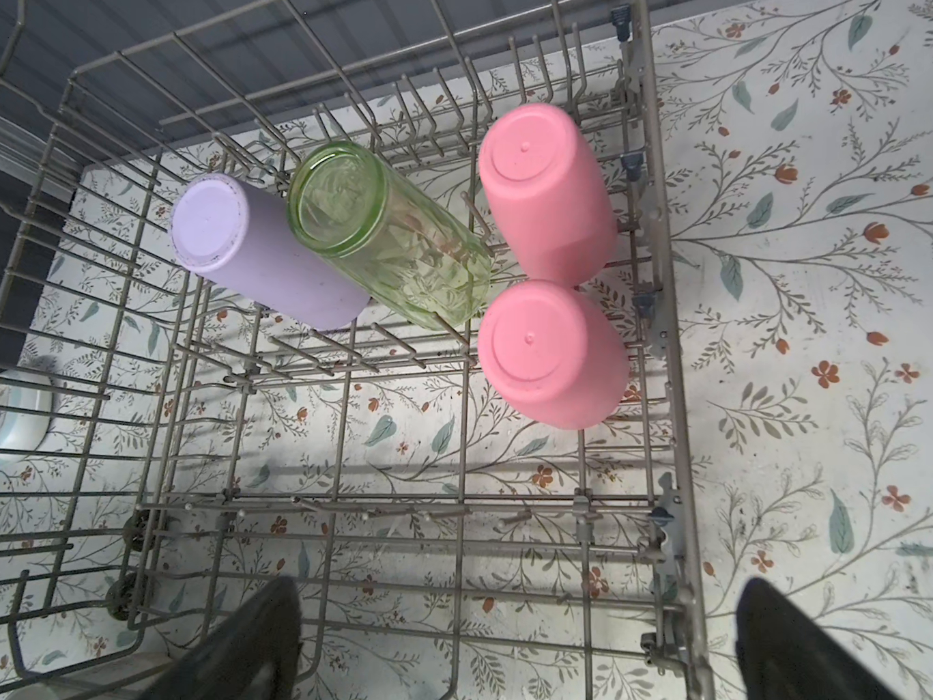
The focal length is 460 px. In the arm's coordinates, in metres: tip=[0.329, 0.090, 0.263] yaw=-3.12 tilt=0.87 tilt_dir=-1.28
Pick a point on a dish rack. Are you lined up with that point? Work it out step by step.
Dish rack: pixel (495, 556)
Going straight down, the gripper lands at: (622, 546)
Offset right in the picture ≈ -0.094 m
Offset up in the picture ≈ -0.008 m
Picture right, in the arm's axes = (cos(yaw), sin(yaw)) = (cos(-3.12), sin(-3.12)) = (-1.000, -0.022)
Picture up, in the arm's axes = (-sin(yaw), cos(yaw)) = (0.022, -1.000)
Move = offset right × picture right + offset up × picture up = -0.094 × (-1.000, -0.022) + (-0.008) × (0.022, -1.000) = (0.094, 0.010) m
New position = tip + move = (0.329, 0.090) + (0.094, 0.010) = (0.423, 0.100) m
Distance to move = √(0.094² + 0.010²) = 0.095 m
Lined up (within 0.02 m)? 0.095 ≥ 0.02, so no
